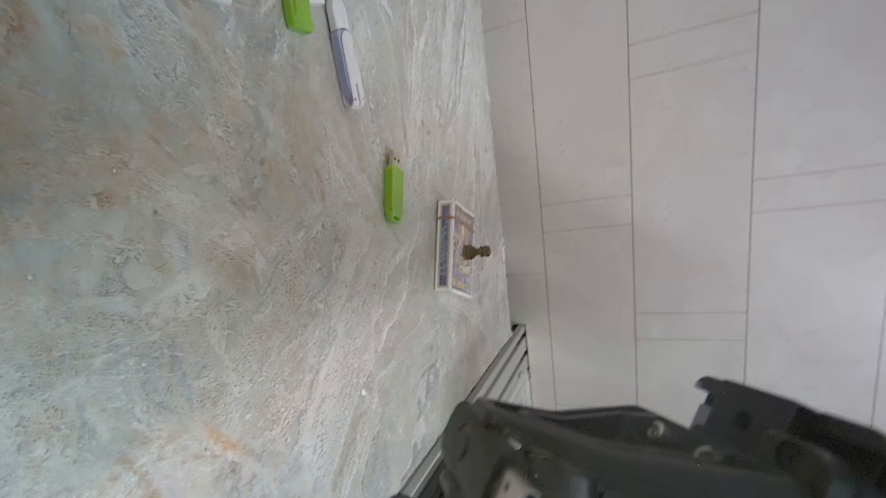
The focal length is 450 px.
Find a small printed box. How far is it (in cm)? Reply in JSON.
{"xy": [454, 270], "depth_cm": 44.7}
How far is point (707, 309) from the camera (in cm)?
61.9
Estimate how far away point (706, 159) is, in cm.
56.9
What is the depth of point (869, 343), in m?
0.557
